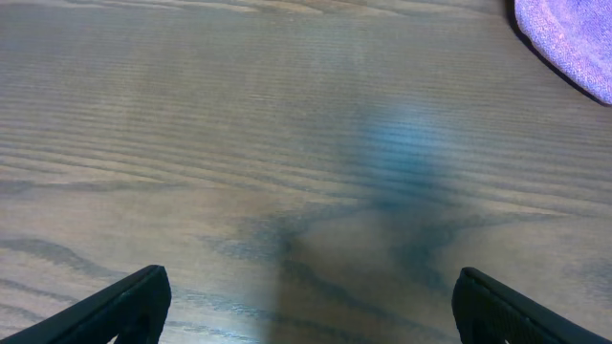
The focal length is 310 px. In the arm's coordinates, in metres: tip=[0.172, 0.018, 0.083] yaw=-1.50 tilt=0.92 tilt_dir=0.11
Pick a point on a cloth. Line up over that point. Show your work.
Cloth: at (566, 25)
Where the gripper would land: (314, 302)
Gap right in the image ≈ 0.204 m
Gap up in the image ≈ 0.206 m
Image right, in the arm's axes = (cos(yaw), sin(yaw)) = (cos(-1.50), sin(-1.50)) = (0.071, -0.997)
Image up, in the arm's axes = (-sin(yaw), cos(yaw)) = (0.997, 0.071)
Move = gap right · image right + gap up · image up = 0.204 · (0.071, -0.997) + 0.206 · (0.997, 0.071) = (0.220, -0.189) m
New position = tip + move = (0.172, 0.018) + (0.220, -0.189) = (0.392, -0.171) m
Length of the move = √(0.220² + (-0.189)²) = 0.290 m
Lined up before moving (within 0.02 m)? 0.290 ≥ 0.02, so no
